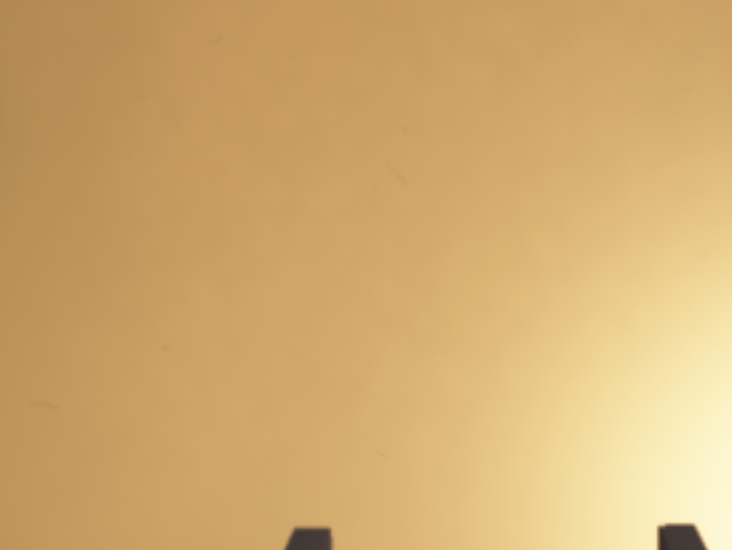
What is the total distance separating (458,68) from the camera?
15.81 inches

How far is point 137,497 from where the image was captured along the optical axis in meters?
0.278

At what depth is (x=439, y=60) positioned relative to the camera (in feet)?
1.322

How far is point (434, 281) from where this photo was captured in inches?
13.11

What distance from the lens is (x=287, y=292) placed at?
32.2cm

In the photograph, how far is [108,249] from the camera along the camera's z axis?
32.3cm

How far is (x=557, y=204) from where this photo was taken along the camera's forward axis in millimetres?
363
